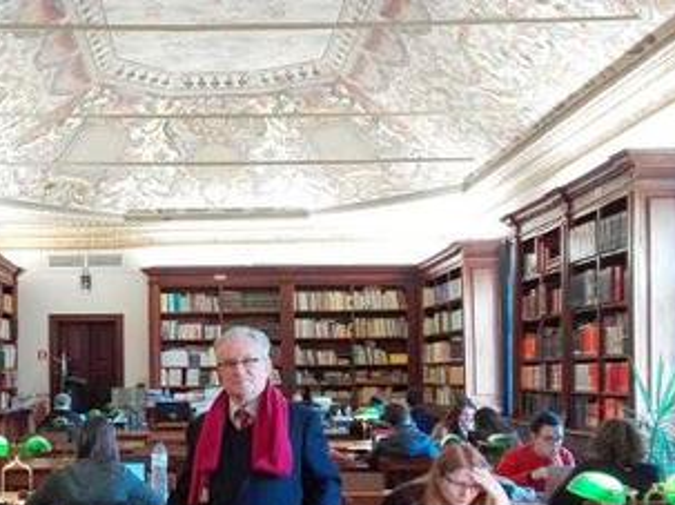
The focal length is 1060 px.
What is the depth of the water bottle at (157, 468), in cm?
547.3
